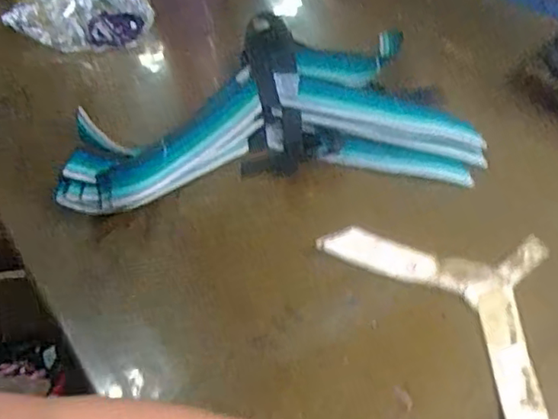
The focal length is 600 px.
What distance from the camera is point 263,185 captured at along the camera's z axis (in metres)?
0.529

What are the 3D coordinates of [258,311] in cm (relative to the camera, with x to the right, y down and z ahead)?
(-1.6, 7.7, 45.5)

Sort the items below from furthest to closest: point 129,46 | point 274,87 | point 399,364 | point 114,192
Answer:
point 129,46
point 274,87
point 114,192
point 399,364

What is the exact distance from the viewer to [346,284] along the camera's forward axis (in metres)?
0.442

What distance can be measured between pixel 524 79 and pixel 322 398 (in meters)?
0.351

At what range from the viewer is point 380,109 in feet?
1.760

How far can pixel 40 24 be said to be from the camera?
0.675m

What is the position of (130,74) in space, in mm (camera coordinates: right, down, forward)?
(-176, -160, 715)

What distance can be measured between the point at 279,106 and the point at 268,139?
3.2cm

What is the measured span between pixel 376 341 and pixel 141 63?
1.485 feet

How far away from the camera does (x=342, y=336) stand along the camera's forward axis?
0.420m

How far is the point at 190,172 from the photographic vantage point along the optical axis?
0.538m

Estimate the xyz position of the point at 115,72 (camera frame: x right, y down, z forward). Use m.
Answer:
(-0.193, -0.162, 0.711)

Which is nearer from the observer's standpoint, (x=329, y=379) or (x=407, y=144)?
(x=329, y=379)

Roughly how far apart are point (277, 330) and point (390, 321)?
0.269ft

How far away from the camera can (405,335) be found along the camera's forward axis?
40.8 centimetres

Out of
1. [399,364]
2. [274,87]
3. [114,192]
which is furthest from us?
[274,87]

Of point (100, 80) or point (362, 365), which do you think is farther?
point (100, 80)

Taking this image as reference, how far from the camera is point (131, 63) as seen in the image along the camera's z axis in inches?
27.46

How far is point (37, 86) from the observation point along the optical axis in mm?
800
